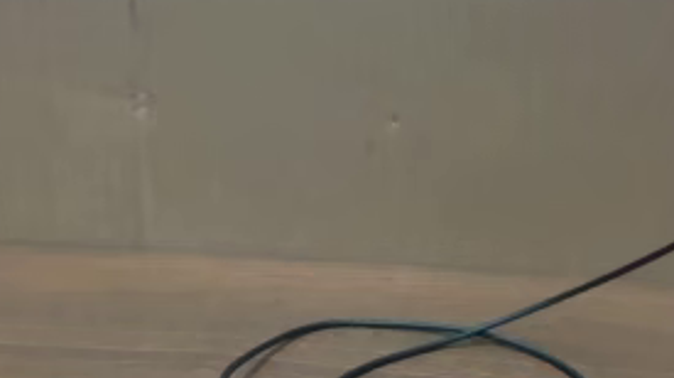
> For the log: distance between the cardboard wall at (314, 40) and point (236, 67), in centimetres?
Best guess: 6.1cm.
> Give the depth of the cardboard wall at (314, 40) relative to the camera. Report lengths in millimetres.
Roughly 590mm.
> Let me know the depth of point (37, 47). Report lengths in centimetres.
59.8cm or so.
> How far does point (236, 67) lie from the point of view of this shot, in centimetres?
Somewhere near 59.7cm.
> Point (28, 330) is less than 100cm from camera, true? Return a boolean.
true
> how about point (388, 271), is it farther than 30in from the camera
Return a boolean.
false
